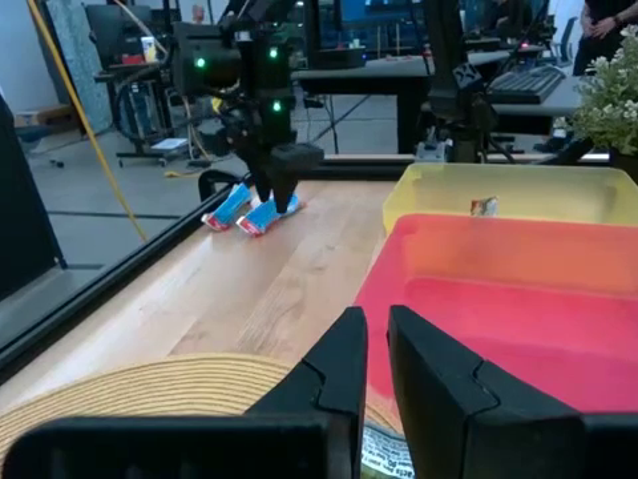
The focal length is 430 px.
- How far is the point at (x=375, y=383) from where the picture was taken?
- ~307 millimetres
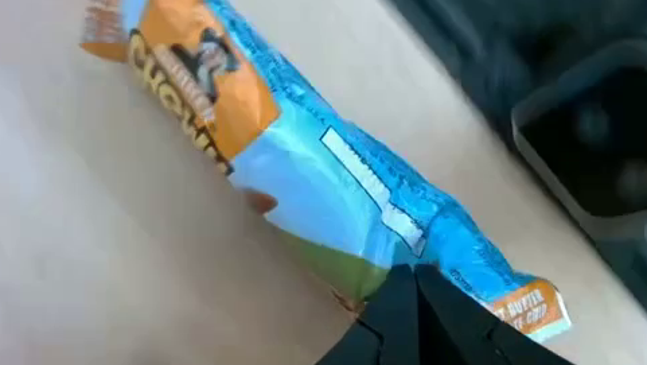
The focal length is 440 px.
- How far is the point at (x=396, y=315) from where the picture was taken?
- ~75 millimetres
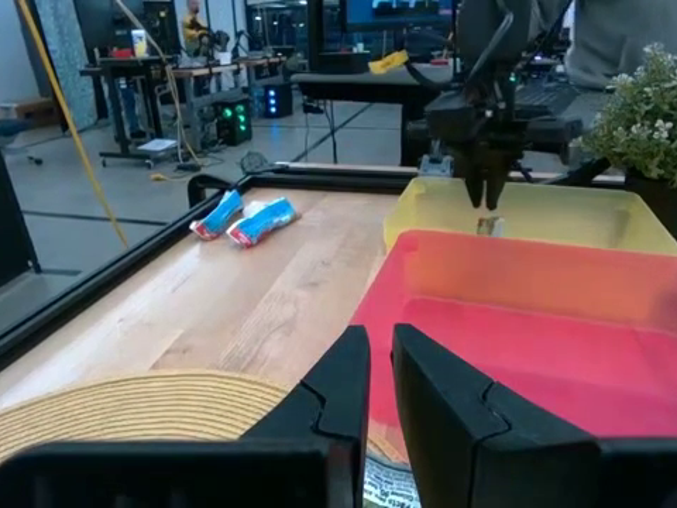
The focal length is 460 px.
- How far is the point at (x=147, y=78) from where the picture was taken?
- ~3663 millimetres
